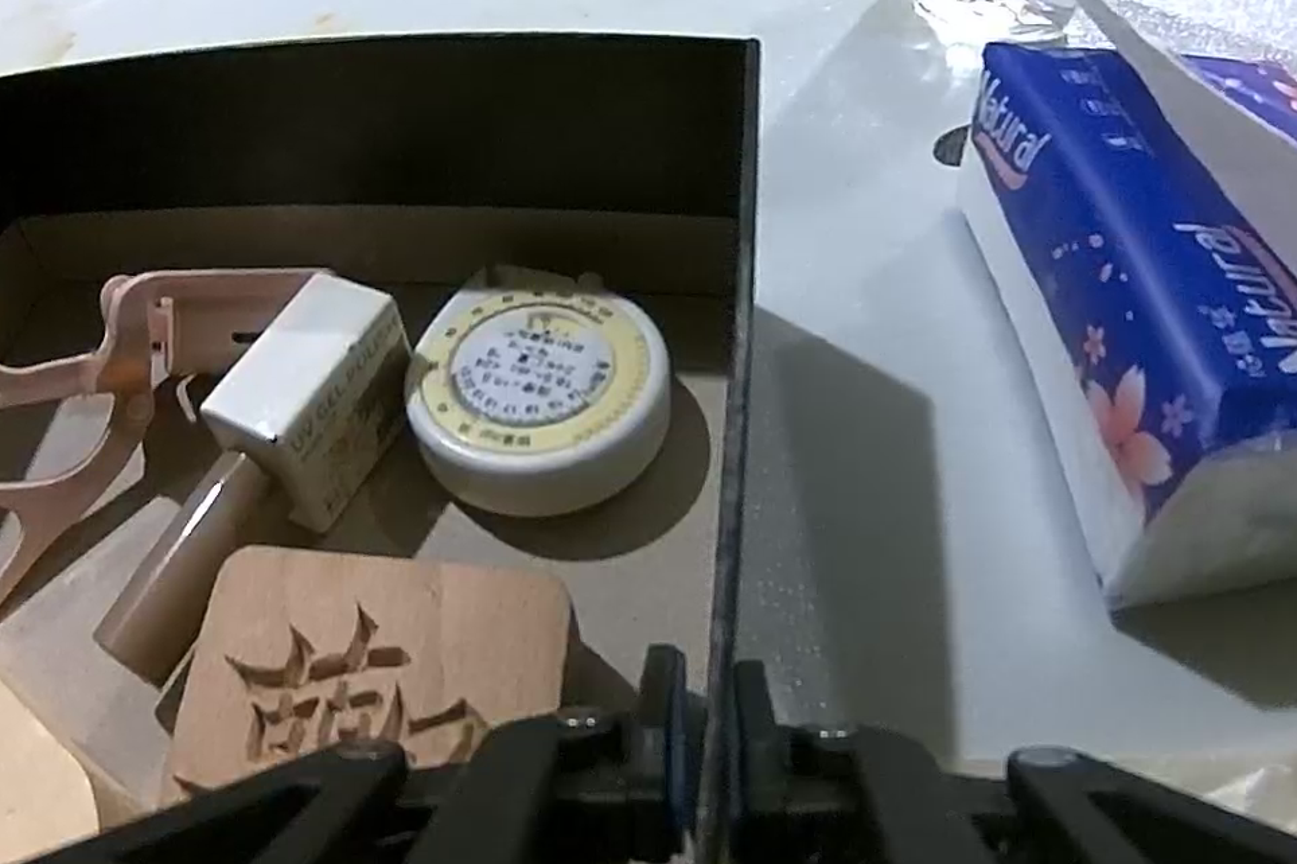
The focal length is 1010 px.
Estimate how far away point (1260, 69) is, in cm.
20.7
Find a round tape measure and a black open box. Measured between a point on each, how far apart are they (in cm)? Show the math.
Round tape measure: at (540, 399), depth ≈ 18.4 cm
Black open box: at (365, 136), depth ≈ 19.4 cm
Offset in the image plane ≈ 6.8 cm
Depth offset = 19.4 − 18.4 = 1.0 cm
Total distance = √(offset in the image plane² + depth offset²) = √(6.8² + 1.0²) = 6.9 cm
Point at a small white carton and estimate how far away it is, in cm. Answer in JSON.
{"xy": [311, 392], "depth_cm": 16.9}
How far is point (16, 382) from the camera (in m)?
0.169
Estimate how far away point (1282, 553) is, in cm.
16.8
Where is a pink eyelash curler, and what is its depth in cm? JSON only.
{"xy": [131, 364], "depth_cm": 18.0}
